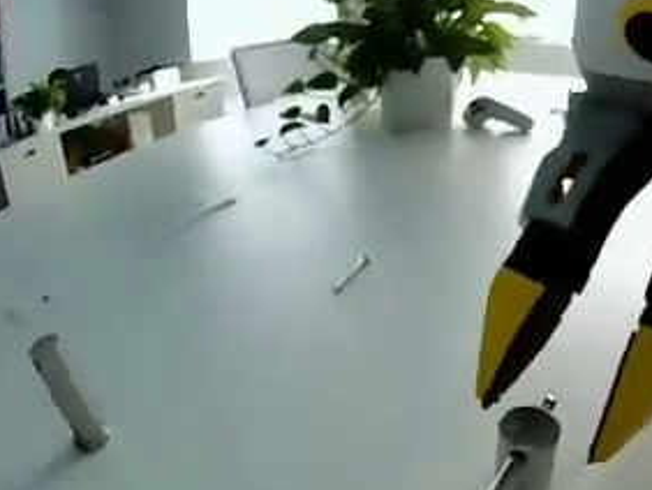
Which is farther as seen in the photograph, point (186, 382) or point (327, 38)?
point (327, 38)

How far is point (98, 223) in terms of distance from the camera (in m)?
0.607

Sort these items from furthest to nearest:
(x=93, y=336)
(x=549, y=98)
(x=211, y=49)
(x=211, y=49) > (x=549, y=98) > (x=93, y=336)

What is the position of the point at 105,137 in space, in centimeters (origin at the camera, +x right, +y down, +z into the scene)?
(-171.5, -85.1, 341.7)

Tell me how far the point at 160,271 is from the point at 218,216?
0.408 ft

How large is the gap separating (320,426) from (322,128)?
2.450 ft

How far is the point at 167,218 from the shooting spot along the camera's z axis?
0.568m

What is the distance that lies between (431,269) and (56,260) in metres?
0.430

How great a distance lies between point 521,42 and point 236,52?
1.449 m

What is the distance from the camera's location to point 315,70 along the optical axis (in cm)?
178.0

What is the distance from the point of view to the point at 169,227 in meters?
0.534

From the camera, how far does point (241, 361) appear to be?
29.3 cm

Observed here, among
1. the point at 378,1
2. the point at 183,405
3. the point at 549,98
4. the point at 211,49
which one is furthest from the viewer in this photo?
the point at 211,49

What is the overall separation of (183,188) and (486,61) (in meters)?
0.583

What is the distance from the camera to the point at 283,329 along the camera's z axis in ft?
1.048

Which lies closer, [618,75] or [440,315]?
[618,75]

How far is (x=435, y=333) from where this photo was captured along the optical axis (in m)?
0.291

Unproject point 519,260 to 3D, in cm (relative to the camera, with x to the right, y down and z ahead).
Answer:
(7.0, 0.5, 16.9)

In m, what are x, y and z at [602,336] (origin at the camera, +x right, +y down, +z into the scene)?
(0.170, 0.054, 0.264)

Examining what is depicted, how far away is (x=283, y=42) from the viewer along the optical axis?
5.571ft

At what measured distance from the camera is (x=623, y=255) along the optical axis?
1.159 ft

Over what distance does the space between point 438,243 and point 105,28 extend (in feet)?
18.183

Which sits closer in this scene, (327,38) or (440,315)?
(440,315)
